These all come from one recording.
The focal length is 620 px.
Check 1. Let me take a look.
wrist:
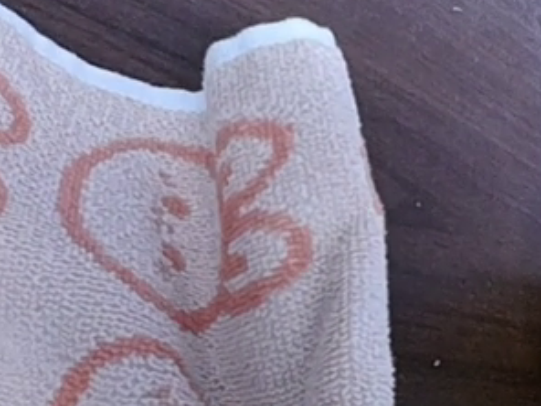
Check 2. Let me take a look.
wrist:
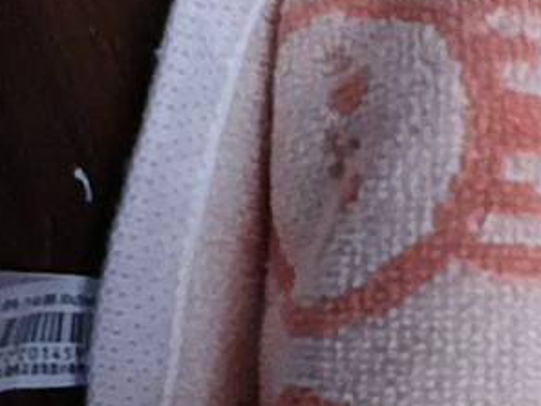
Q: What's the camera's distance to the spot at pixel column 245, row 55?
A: 3.5 inches
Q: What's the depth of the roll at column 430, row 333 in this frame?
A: 2.7 inches
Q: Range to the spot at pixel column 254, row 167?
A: 3.6 inches
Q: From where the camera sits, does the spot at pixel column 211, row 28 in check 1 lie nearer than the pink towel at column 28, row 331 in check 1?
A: no
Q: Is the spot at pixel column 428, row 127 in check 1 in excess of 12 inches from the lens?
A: no
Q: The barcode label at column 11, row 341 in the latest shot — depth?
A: 2.7 inches
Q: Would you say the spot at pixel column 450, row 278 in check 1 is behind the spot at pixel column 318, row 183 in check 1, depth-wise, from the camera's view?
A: yes
